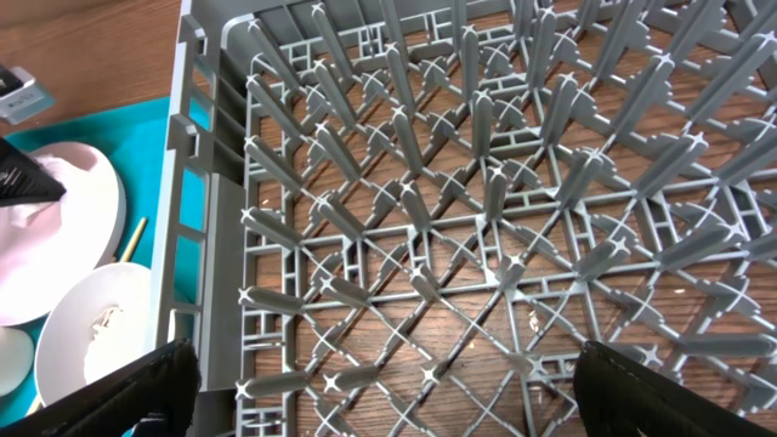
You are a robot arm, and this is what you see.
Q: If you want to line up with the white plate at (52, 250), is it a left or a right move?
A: Left!
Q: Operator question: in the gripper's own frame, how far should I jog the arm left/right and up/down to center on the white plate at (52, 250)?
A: It's 13.0 in left and 4.7 in down in the gripper's frame.
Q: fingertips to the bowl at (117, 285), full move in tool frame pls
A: Using the gripper's own axes, the move from the fingertips to the bowl at (117, 285) is 8.9 in left, 4.6 in down and 7.9 in forward.
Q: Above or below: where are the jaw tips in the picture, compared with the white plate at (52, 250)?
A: The jaw tips appear below the white plate at (52, 250) in the picture.
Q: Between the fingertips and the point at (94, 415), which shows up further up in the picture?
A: In the picture, the fingertips appear further up.
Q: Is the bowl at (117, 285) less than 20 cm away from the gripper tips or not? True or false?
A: False.
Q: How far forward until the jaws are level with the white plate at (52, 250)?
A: Estimated 10.4 in.
